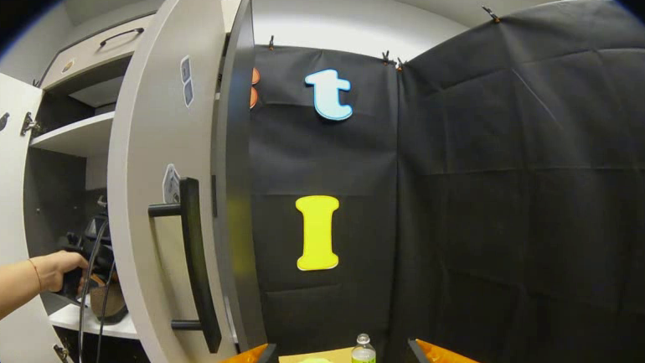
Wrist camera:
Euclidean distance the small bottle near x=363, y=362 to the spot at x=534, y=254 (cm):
56.6
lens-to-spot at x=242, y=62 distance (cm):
49.6
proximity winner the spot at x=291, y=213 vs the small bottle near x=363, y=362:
small bottle near x=363, y=362
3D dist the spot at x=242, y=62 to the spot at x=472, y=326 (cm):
107.7
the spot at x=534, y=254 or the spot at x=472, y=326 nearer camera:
spot at x=534, y=254
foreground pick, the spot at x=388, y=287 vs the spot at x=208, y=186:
spot at x=208, y=186
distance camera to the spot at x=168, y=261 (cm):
18.3
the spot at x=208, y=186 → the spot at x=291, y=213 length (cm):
67.4
